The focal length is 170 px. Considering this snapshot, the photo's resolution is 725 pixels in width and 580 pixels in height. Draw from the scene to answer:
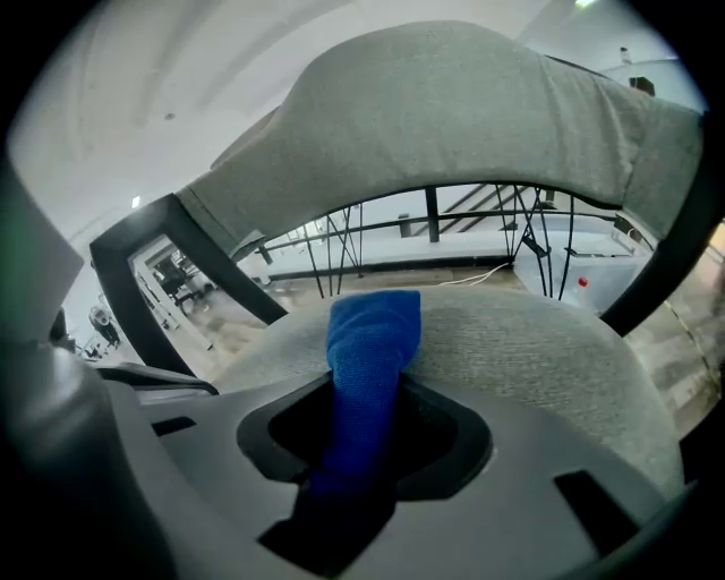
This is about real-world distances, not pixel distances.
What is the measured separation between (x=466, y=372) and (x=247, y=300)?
255 mm

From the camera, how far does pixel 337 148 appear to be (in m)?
0.185

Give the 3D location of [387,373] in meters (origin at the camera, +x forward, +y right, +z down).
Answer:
(0.083, 0.012, 0.043)

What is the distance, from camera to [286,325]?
0.191m

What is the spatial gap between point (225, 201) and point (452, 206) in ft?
8.107

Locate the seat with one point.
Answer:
(545, 351)

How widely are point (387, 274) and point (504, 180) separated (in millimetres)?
858

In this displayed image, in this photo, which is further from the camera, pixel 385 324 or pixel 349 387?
pixel 385 324

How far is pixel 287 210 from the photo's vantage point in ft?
0.672

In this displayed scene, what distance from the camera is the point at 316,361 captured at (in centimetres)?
13.4

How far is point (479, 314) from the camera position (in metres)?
0.132

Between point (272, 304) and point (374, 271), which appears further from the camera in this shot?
point (374, 271)

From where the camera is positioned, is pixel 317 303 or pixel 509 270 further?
pixel 509 270

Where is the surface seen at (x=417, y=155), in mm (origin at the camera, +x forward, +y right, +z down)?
(180, 67, -170)

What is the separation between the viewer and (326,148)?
0.184 metres

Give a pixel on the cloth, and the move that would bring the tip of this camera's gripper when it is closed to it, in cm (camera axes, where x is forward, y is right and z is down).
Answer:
(370,339), offset (-1.2, 1.1, -2.5)

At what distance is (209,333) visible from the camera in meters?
1.056

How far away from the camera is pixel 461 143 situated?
0.150m

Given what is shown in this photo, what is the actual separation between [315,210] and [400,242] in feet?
3.048
